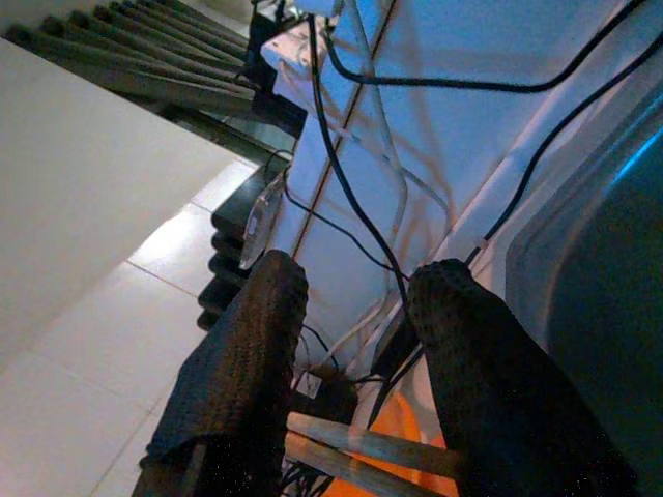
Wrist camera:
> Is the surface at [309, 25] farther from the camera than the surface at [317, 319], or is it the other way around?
surface at [317, 319]
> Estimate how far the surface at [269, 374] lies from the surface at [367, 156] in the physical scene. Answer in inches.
14.9
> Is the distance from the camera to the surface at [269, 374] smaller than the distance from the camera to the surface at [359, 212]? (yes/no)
Yes.
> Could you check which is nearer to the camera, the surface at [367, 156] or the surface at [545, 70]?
surface at [545, 70]
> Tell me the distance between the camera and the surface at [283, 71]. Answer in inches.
16.0
